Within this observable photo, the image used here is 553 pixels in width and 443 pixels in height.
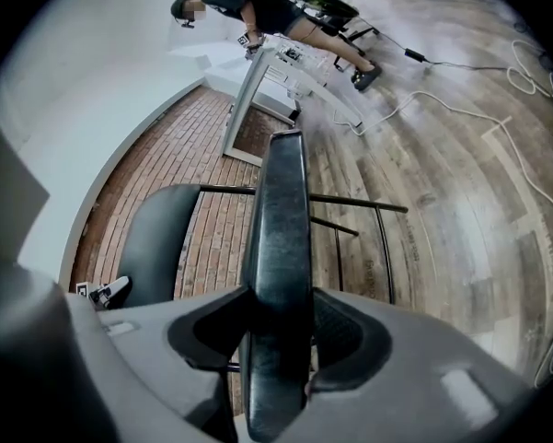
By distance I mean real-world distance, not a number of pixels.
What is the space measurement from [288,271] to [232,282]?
30.50 inches

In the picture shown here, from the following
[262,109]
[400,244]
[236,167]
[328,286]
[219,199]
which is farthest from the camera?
[262,109]

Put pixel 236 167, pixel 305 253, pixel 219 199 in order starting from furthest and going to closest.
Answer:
pixel 236 167, pixel 219 199, pixel 305 253

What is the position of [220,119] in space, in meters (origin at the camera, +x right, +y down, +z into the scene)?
(-0.591, -1.060, 1.197)

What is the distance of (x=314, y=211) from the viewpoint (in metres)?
1.01

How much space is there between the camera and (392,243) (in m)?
0.49

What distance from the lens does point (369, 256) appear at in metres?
0.57

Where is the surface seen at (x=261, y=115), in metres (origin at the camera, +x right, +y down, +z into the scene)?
(-0.202, -1.399, 1.567)

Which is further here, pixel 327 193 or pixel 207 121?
pixel 207 121

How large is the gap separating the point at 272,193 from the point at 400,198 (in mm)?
663

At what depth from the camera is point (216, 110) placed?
4.030 feet

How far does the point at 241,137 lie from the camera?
1226 mm

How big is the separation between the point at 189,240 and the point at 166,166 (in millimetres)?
568

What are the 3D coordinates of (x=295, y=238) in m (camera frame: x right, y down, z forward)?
(0.015, 0.013, 0.103)

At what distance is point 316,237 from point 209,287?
73.5cm

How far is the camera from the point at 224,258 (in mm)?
787

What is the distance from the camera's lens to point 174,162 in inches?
32.59

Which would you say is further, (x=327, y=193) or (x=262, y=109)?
(x=262, y=109)

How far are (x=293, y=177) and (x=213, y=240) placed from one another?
2.606 ft

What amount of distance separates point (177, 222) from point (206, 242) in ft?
1.71

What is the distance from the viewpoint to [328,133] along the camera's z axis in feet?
3.44

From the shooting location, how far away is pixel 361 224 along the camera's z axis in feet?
2.12

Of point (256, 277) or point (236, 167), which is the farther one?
point (236, 167)
